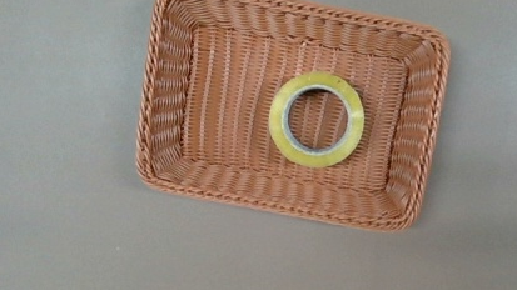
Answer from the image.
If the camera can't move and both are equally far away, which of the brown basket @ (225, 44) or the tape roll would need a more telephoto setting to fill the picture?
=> the tape roll
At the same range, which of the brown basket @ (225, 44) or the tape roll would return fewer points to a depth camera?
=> the tape roll
